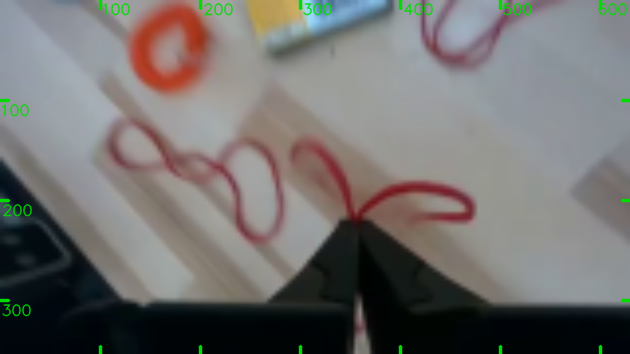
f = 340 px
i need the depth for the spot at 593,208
Approximately 6.1 in

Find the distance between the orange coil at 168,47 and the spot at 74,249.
Approximately 6.1 in

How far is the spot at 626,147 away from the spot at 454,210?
Approximately 3.1 in

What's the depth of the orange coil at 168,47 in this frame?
Approximately 8.5 in

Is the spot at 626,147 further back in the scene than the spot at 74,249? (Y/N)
N

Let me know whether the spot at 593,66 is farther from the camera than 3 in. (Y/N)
Y

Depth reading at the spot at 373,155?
Approximately 7.2 in

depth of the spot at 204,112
Approximately 8.3 in

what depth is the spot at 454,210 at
Approximately 6.8 in

